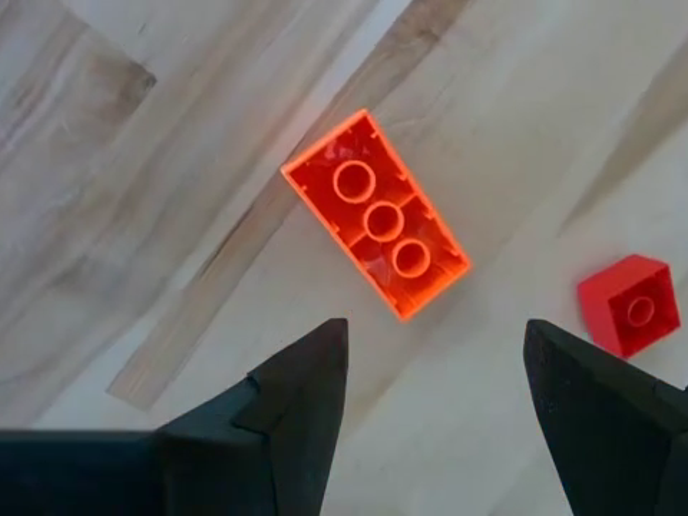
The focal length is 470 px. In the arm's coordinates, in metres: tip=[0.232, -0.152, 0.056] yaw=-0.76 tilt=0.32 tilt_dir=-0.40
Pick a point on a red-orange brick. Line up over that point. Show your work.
Red-orange brick: at (377, 214)
Where the gripper would land: (387, 284)
Offset right in the picture: about -0.002 m
Offset up in the picture: about 0.024 m
Picture right, in the arm's axes = (cos(yaw), sin(yaw)) = (cos(-0.76), sin(-0.76)) = (0.725, -0.689)
Picture up, in the arm's axes = (-sin(yaw), cos(yaw)) = (0.689, 0.725)
Move = offset right * picture right + offset up * picture up = -0.002 * (0.725, -0.689) + 0.024 * (0.689, 0.725) = (0.015, 0.019) m
New position = tip + move = (0.232, -0.152) + (0.015, 0.019) = (0.247, -0.133) m
Length of the move = sqrt(0.015^2 + 0.019^2) = 0.024 m
Lined up before moving (within 0.02 m)? 0.024 >= 0.02, so no
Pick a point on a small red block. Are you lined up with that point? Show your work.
Small red block: at (631, 304)
Where the gripper would land: (387, 284)
Offset right in the picture: about 0.101 m
Offset up in the picture: about -0.017 m
Picture right, in the arm's axes = (cos(yaw), sin(yaw)) = (cos(-0.76), sin(-0.76)) = (0.725, -0.689)
Picture up, in the arm's axes = (-sin(yaw), cos(yaw)) = (0.689, 0.725)
Move = offset right * picture right + offset up * picture up = 0.101 * (0.725, -0.689) + (-0.017) * (0.689, 0.725) = (0.062, -0.082) m
New position = tip + move = (0.232, -0.152) + (0.062, -0.082) = (0.294, -0.234) m
Length of the move = sqrt(0.062^2 + (-0.082)^2) = 0.103 m
Lined up (within 0.02 m)? 0.103 >= 0.02, so no
